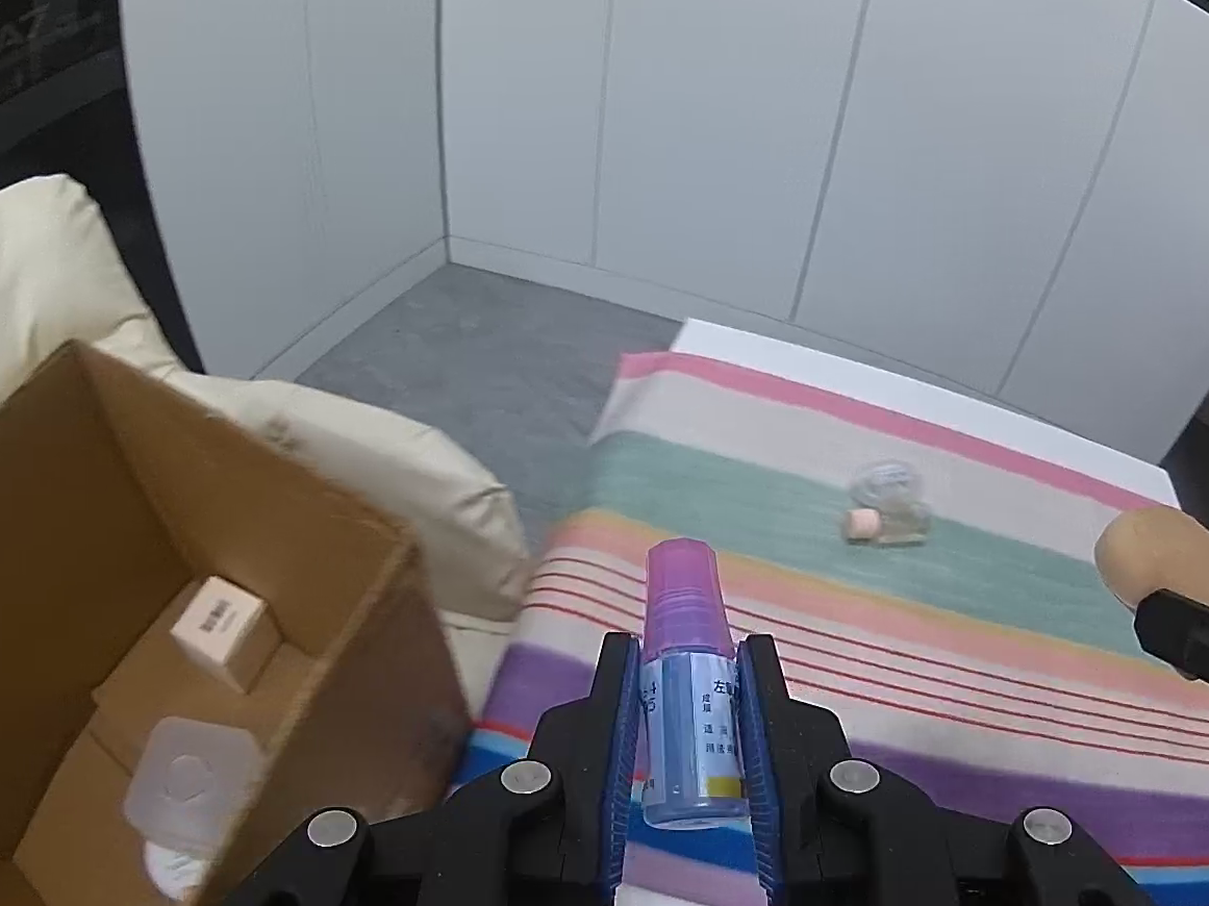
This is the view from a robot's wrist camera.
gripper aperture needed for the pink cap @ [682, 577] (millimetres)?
15 mm

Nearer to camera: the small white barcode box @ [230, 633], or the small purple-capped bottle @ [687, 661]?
the small purple-capped bottle

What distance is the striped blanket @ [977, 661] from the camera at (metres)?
0.371 m

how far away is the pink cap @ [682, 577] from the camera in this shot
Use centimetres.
12.6 cm

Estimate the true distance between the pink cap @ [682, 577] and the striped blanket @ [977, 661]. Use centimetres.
32.4 cm

